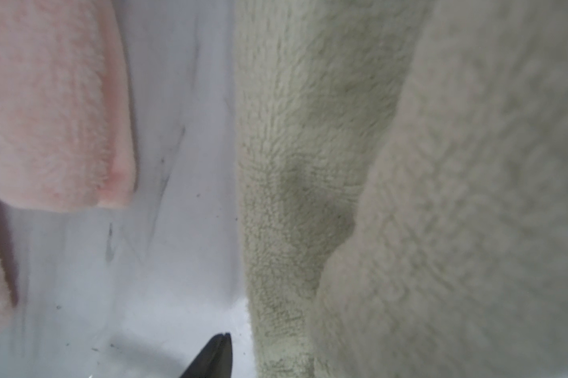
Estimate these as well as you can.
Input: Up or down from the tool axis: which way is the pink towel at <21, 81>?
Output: up
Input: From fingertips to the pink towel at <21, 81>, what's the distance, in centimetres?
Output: 11 centimetres
